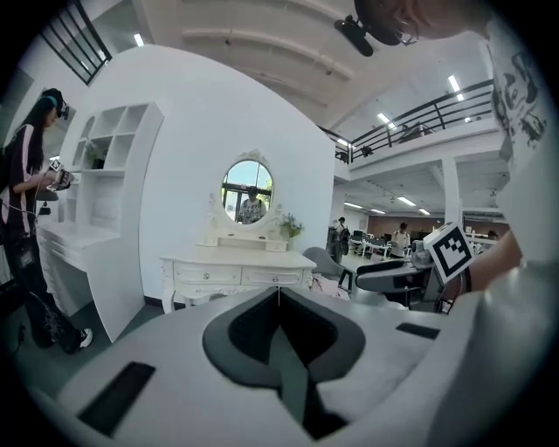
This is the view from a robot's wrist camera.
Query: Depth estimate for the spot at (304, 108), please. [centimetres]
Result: 433.9 centimetres
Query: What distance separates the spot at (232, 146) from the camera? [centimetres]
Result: 103.8 centimetres
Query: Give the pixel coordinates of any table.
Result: (236, 272)
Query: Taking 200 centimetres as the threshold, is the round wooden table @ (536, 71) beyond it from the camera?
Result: I can't find the round wooden table in this picture.
